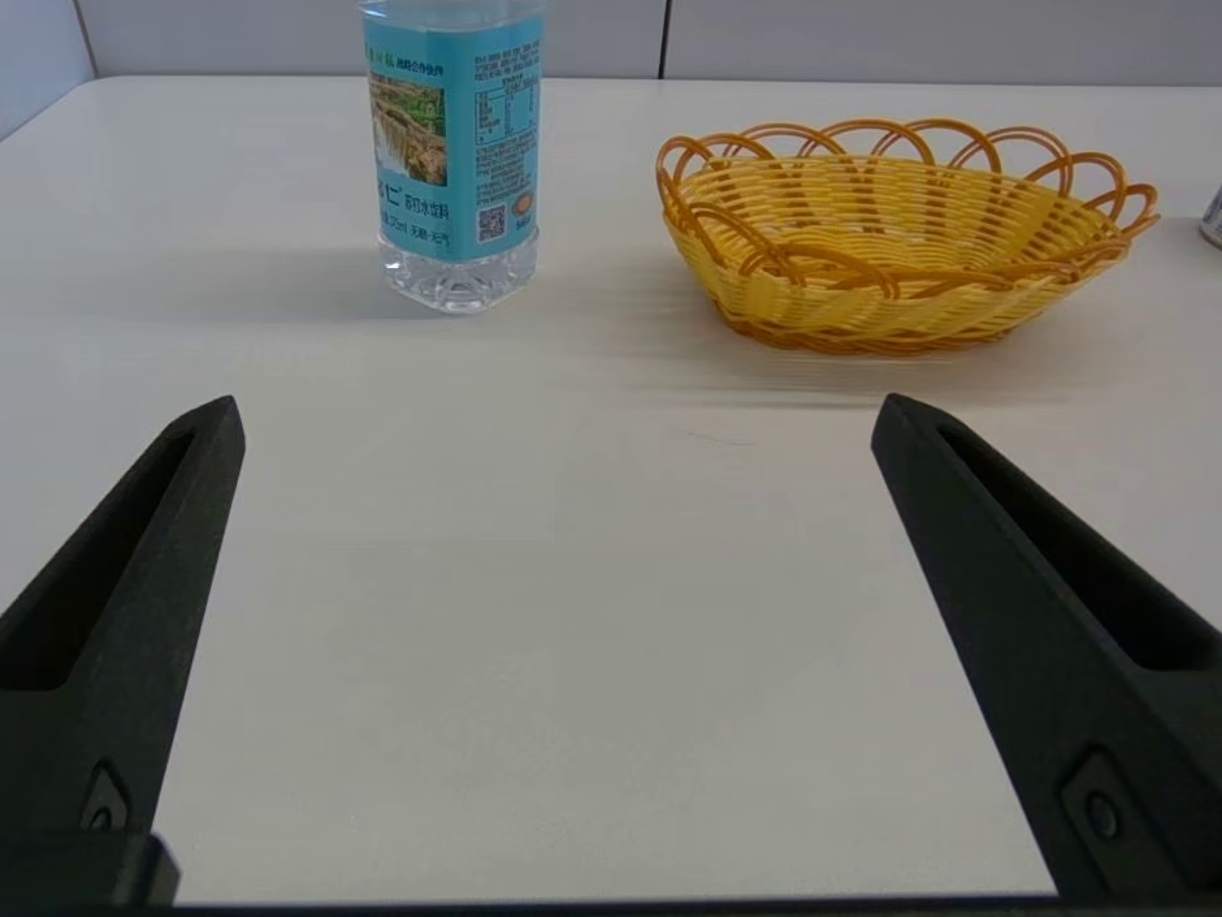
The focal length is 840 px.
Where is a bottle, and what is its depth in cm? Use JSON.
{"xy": [456, 30], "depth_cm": 27.2}
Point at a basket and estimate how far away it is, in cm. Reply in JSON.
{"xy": [889, 223], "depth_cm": 36.4}
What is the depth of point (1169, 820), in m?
0.067
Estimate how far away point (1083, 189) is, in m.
0.444
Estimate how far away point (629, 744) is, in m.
0.195
